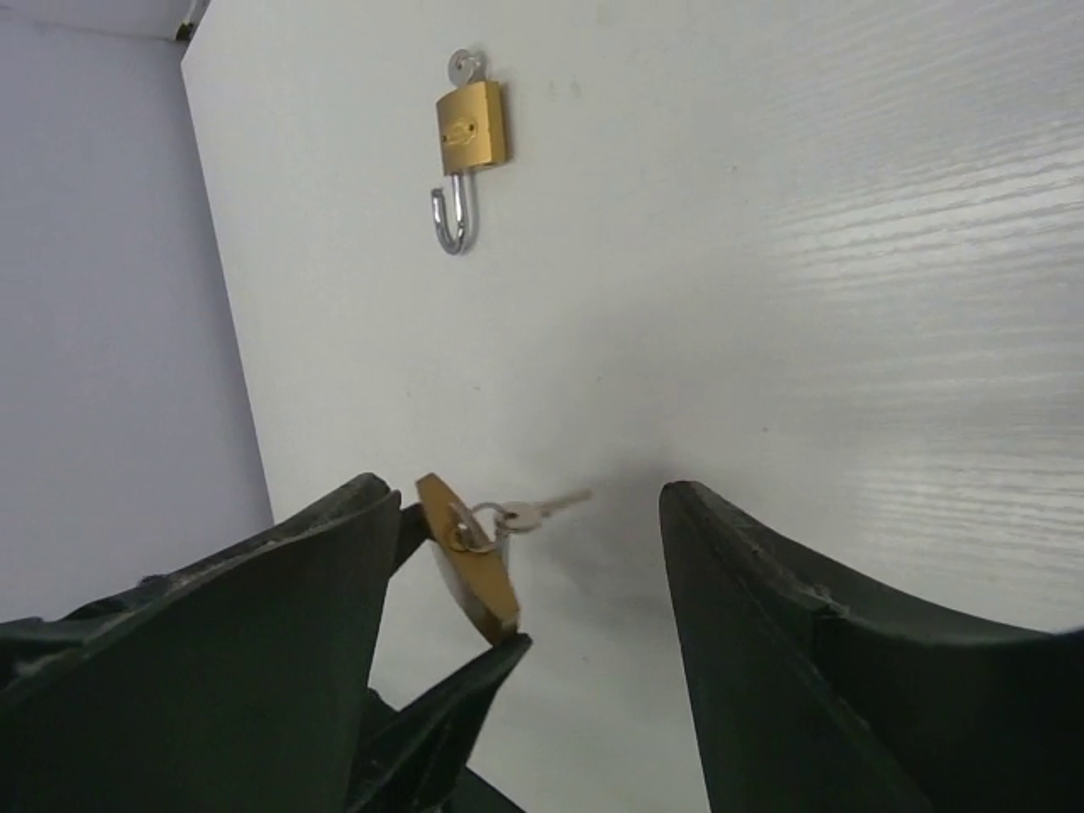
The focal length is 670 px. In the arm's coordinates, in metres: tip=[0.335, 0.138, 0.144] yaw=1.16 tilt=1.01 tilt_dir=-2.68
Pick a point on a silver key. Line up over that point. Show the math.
Silver key: pixel (520, 517)
Where the gripper would land: (831, 383)
Offset right in the image ≈ -0.076 m
Offset up in the image ≈ -0.056 m
Image right, in the arm's axes = (cos(yaw), sin(yaw)) = (cos(1.16), sin(1.16)) = (0.399, 0.917)
Image up, in the arm's axes = (-sin(yaw), cos(yaw)) = (-0.917, 0.399)
Move = offset right * image right + offset up * image up = -0.076 * (0.399, 0.917) + (-0.056) * (-0.917, 0.399) = (0.021, -0.092) m
Target = tip + move = (0.335, 0.138) + (0.021, -0.092) = (0.356, 0.046) m
Distance to move = sqrt(0.021^2 + (-0.092)^2) = 0.094 m
Already lined up (within 0.02 m)? 0.094 >= 0.02, so no
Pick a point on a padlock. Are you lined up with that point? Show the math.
Padlock: pixel (471, 110)
Where the gripper would land: (831, 383)
Offset right in the image ≈ -0.195 m
Offset up in the image ≈ 0.104 m
Image right, in the arm's axes = (cos(yaw), sin(yaw)) = (cos(1.16), sin(1.16)) = (0.399, 0.917)
Image up, in the arm's axes = (-sin(yaw), cos(yaw)) = (-0.917, 0.399)
Move = offset right * image right + offset up * image up = -0.195 * (0.399, 0.917) + 0.104 * (-0.917, 0.399) = (-0.173, -0.137) m
Target = tip + move = (0.335, 0.138) + (-0.173, -0.137) = (0.162, 0.001) m
Distance to move = sqrt((-0.173)^2 + (-0.137)^2) = 0.221 m
Lined up (within 0.02 m)? 0.221 >= 0.02, so no
